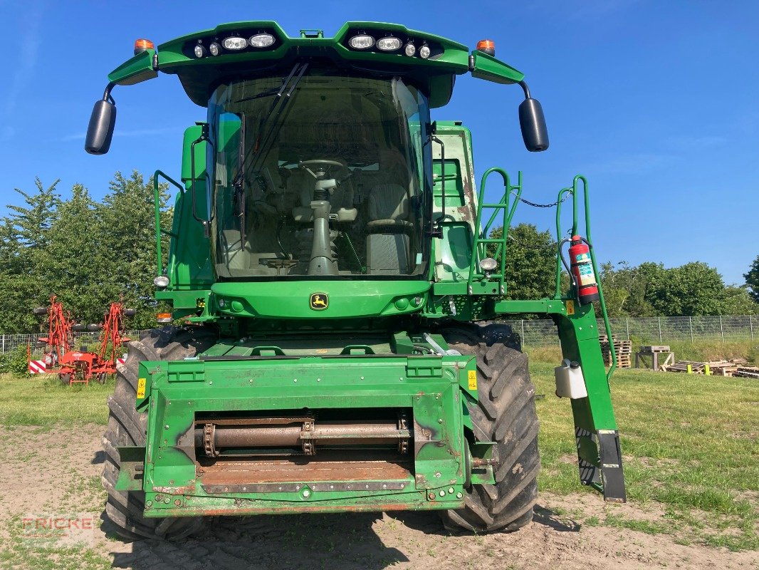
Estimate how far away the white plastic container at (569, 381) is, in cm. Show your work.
Edge pixels: (569, 360), (570, 399)
True span ≈ 28.3 cm
Apparent span = √((570 - 569)² + (399 - 360)²) = 39 px
Focal length ≈ 620 px
Distance from the camera = focal length × true span / apparent span = 620 × 28.3 / 39 = 449.9 cm
